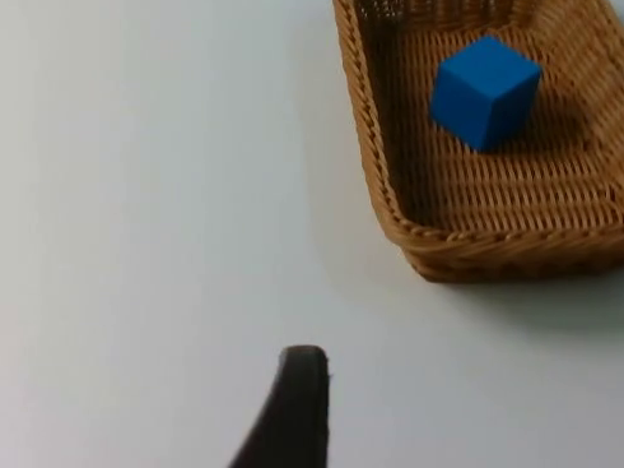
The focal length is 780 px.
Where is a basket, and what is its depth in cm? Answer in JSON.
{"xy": [383, 188], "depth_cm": 46.0}
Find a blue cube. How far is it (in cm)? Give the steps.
Location: (484, 92)
Edge pixels: (456, 136), (510, 48)
Size in pixels = √((510 - 456)² + (136 - 48)²) = 103 px
True size ≈ 7.1 cm
Depth = focal length × true size / size in pixels = 780 × 7.1 / 103 = 53.8 cm
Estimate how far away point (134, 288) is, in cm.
49.0
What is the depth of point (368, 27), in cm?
64.1
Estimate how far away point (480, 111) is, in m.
0.53
